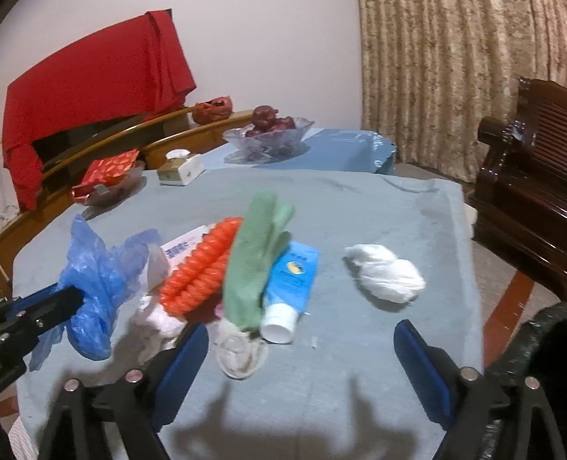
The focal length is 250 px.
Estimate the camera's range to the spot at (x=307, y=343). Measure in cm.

19.7

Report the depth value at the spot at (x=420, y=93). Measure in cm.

168.1

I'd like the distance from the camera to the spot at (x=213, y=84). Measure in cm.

151.2

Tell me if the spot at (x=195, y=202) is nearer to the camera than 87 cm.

Yes.

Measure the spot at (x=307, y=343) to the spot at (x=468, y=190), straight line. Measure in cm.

192.7

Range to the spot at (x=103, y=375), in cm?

17.8

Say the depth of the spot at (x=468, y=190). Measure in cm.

150.2

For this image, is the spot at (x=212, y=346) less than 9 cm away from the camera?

No.

